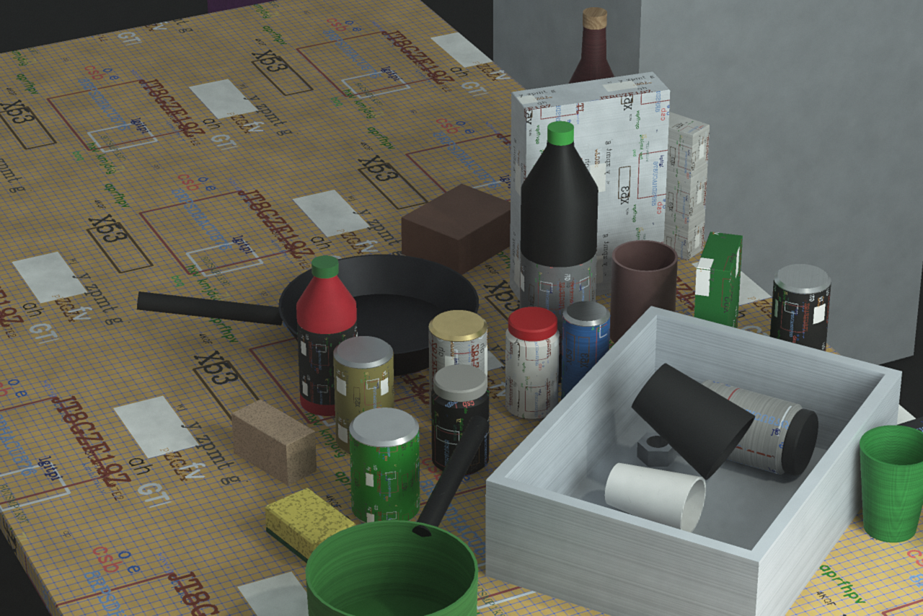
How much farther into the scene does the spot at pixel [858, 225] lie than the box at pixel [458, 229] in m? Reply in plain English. Close to 1.28 meters.
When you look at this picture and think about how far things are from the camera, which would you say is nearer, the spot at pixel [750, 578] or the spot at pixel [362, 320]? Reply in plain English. The spot at pixel [750, 578] is nearer the lens.
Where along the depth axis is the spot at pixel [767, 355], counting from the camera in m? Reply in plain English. 2.89 meters from the camera.
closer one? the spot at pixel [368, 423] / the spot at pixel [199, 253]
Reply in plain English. The spot at pixel [368, 423] is nearer the lens.
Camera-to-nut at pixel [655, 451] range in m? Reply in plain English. Around 2.87 meters.
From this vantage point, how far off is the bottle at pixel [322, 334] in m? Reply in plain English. Looks like 2.92 meters.
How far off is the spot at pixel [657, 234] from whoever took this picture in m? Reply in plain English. Looks like 3.19 meters.
